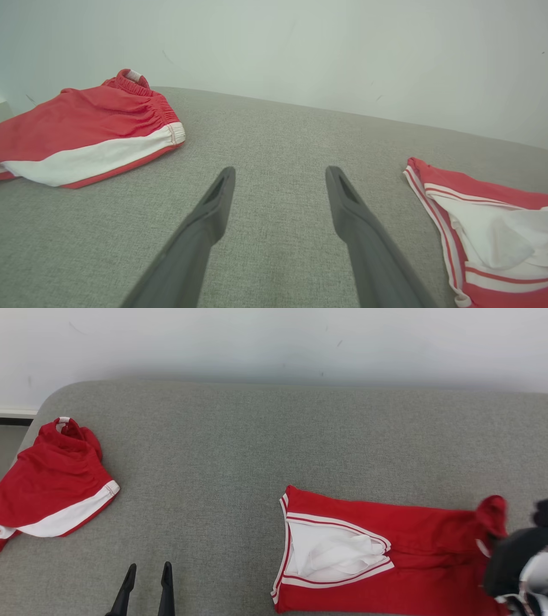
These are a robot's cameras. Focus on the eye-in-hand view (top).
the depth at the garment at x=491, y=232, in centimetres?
19.6cm, roughly.
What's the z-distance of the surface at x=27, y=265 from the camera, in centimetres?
Depth: 15.4cm.
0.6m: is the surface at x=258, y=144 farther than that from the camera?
no
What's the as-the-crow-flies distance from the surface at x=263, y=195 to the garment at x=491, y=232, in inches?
roughly 8.6in
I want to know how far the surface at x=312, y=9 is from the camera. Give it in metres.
Its depth is about 0.521m.
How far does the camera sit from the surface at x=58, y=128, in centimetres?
Looks like 23.4cm.
